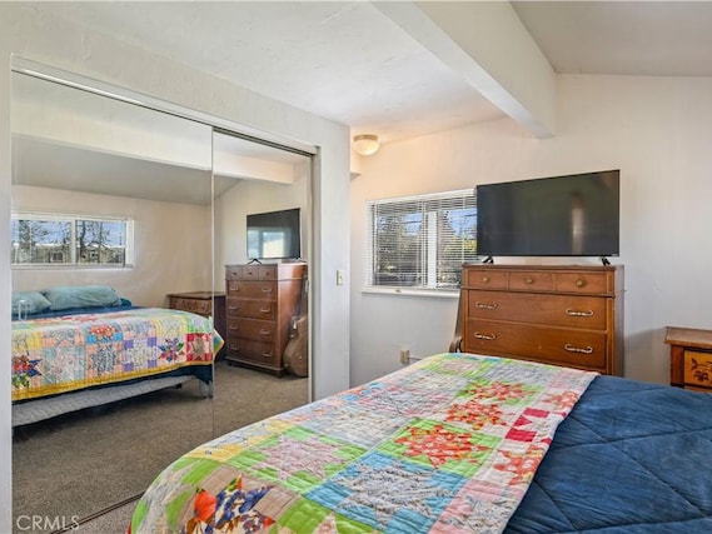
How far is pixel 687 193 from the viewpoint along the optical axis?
2.68 m

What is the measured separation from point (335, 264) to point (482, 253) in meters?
1.14

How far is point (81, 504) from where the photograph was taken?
81.9 inches

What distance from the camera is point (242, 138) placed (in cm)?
283

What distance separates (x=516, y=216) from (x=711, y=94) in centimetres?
130

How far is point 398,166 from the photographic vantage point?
4098 millimetres

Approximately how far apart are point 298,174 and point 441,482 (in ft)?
8.81

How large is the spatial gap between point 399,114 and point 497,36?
1.24 m

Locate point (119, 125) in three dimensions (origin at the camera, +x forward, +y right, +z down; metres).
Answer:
(2.22, -1.24, -0.74)

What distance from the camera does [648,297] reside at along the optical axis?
2825mm

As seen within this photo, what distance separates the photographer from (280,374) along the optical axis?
320 centimetres

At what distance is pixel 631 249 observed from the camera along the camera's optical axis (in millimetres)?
2889

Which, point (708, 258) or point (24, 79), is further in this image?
point (708, 258)

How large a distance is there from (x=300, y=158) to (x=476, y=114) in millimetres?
1424

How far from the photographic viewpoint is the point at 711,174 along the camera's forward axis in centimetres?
261

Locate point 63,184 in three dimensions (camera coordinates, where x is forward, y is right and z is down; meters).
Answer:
(2.04, -1.41, -0.40)

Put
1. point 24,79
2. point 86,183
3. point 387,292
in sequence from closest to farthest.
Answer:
point 24,79 < point 86,183 < point 387,292

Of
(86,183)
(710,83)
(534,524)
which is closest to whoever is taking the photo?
(534,524)

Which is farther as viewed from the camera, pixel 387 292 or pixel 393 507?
pixel 387 292

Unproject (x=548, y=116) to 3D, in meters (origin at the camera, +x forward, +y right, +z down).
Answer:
(2.96, 1.33, -1.04)

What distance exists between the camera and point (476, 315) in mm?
3041

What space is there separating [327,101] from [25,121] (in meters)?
1.77

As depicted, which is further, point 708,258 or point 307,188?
point 307,188
